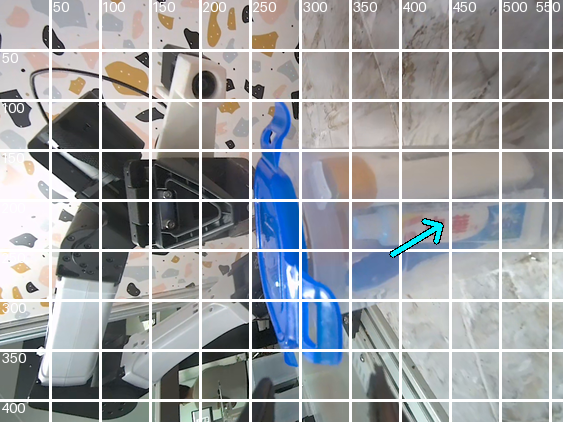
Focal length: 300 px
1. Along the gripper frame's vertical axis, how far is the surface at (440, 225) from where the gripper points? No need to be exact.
up 2 cm
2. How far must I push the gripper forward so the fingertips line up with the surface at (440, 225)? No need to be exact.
7 cm
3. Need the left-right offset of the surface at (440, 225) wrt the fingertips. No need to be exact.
right 6 cm
